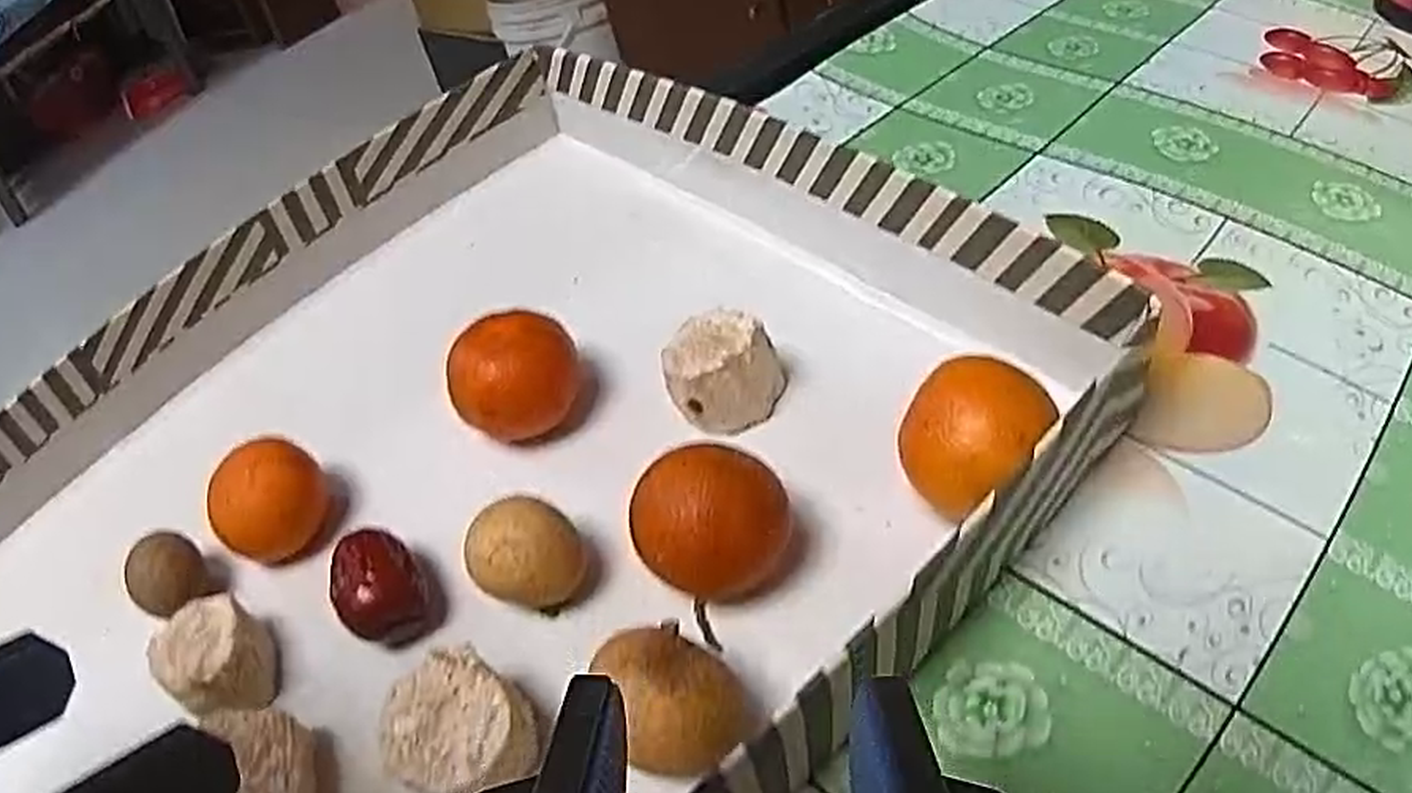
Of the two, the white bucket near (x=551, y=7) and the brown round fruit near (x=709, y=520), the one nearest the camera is the brown round fruit.
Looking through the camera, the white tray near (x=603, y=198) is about 0.294 meters away.
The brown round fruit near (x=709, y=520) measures 0.031 meters across.
